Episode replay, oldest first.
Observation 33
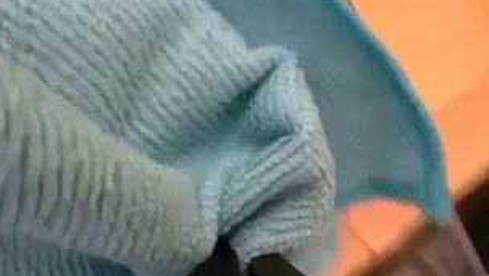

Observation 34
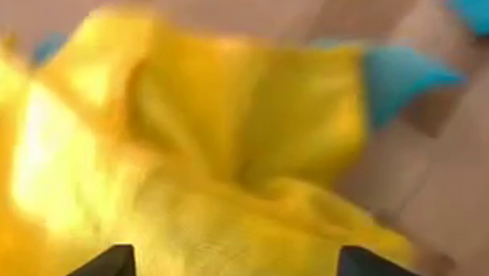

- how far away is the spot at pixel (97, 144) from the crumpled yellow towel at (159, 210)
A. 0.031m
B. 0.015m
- A
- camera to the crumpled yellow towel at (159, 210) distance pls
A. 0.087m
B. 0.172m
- B
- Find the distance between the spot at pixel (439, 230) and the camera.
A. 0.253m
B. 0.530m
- A
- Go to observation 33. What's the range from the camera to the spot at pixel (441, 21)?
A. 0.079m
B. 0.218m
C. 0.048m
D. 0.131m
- B
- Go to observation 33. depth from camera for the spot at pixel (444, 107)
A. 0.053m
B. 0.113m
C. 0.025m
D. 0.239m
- D
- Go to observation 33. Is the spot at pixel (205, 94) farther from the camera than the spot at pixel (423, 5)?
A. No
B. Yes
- A
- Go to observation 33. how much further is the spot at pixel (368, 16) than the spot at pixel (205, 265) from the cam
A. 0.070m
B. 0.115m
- B
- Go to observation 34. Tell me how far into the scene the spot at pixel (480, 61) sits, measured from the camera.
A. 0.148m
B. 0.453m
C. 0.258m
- C
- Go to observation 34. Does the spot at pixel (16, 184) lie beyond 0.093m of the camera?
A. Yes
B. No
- A
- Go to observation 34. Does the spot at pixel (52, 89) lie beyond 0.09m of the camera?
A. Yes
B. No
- A
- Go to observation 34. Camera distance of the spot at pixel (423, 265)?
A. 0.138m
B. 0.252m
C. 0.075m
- B
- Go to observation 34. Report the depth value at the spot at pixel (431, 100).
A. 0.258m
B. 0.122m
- A
